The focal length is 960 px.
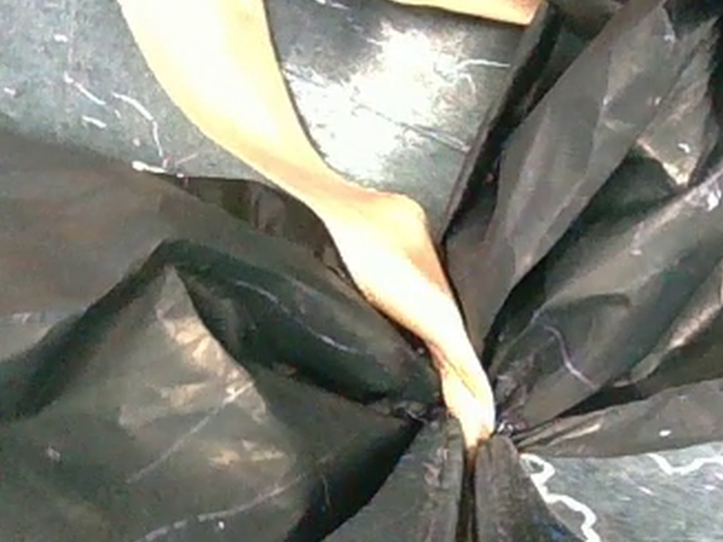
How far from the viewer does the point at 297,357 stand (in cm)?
14.7

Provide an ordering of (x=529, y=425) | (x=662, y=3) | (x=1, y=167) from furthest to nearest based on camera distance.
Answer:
(x=1, y=167) > (x=529, y=425) > (x=662, y=3)

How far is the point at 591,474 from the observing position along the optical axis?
0.187 m

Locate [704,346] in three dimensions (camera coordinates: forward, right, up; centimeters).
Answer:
(13.8, 5.2, -1.1)

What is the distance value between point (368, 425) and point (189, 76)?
0.244ft

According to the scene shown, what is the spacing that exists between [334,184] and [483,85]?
36 millimetres

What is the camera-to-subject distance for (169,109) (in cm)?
18.3

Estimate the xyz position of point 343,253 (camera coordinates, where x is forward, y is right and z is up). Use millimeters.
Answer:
(151, -2, 3)

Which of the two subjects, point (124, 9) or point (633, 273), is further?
point (124, 9)

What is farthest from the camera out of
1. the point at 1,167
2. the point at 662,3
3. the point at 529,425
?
the point at 1,167

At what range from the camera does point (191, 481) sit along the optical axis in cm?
13.1

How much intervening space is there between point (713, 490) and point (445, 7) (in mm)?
108

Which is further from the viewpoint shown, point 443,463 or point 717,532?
point 717,532

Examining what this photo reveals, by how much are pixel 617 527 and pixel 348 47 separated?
10.8cm

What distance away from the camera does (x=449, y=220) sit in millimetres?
152

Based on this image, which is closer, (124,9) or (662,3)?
(662,3)

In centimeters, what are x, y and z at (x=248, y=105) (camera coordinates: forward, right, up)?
(17.7, -1.9, 2.9)

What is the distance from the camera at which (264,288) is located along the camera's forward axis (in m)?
0.145

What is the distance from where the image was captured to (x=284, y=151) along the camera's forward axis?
0.177 metres

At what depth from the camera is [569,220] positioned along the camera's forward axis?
4.96 inches

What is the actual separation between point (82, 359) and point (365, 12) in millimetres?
82

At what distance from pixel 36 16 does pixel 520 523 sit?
5.22 inches

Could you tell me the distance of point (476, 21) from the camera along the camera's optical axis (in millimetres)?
178
